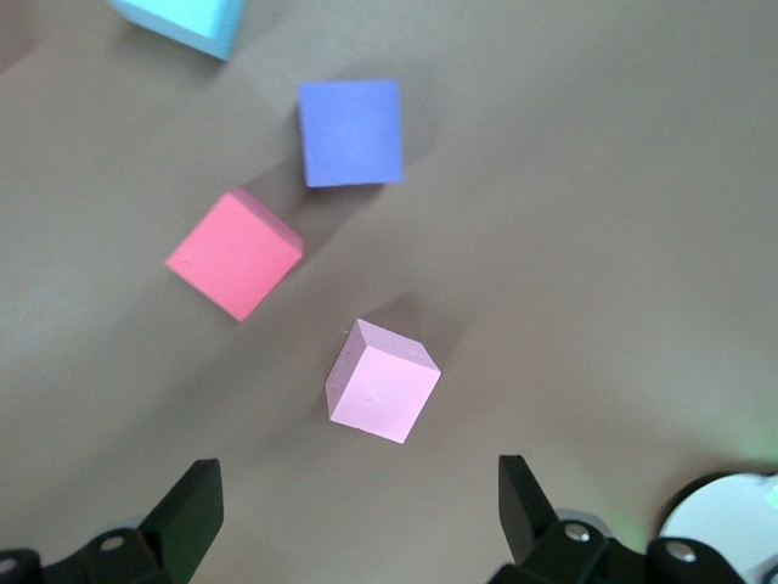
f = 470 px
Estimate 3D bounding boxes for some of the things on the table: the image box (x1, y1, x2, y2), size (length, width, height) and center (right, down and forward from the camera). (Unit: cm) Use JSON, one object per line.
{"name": "pink cube", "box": [326, 320, 441, 443], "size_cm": [6.7, 6.4, 5.8], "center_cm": [-0.9, 6.3, 36.2]}

